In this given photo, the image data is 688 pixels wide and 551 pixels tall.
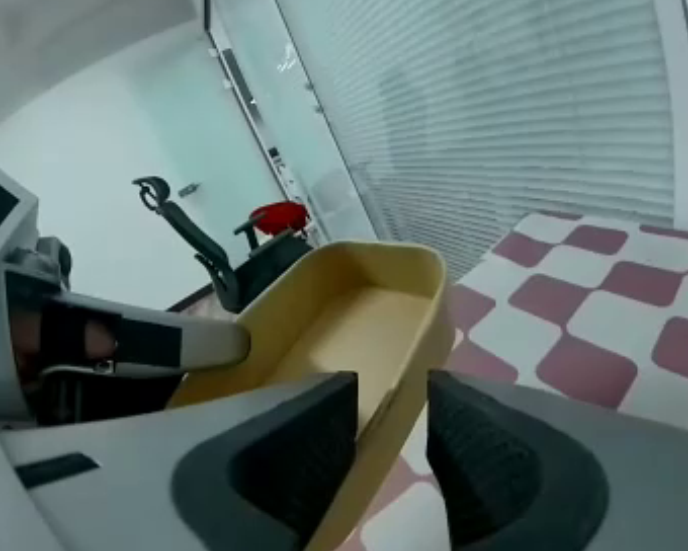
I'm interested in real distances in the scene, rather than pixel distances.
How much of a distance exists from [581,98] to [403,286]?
41.0cm

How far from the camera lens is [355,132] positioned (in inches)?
37.10

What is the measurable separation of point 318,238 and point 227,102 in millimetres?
1559

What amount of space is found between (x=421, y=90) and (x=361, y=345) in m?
0.620

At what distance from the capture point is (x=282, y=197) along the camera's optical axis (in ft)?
9.416

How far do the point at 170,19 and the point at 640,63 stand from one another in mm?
3348

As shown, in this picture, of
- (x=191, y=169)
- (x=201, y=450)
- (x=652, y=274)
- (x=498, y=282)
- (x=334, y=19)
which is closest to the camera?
(x=201, y=450)

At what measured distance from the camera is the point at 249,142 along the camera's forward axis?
262.4 cm

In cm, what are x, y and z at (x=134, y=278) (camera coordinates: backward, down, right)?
(-257.0, 8.0, -187.3)

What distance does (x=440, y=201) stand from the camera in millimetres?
771

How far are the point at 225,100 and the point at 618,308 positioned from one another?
303.8cm

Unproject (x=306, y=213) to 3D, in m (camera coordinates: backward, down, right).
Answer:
(-2.047, -0.411, -0.259)

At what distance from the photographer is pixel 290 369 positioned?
0.179 meters

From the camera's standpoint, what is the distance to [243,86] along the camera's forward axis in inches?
94.26

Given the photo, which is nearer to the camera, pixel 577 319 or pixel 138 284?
pixel 577 319

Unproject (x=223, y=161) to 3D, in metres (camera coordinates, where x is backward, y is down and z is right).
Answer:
(-2.571, -0.982, -1.102)

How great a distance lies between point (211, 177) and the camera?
8.406ft

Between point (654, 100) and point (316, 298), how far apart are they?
0.448 meters

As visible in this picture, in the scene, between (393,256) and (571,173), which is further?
(571,173)

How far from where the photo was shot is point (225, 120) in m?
2.487

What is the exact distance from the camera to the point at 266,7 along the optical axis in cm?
93.4

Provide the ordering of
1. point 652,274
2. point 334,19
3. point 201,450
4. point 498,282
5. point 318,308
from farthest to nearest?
point 334,19 > point 498,282 > point 652,274 > point 318,308 > point 201,450
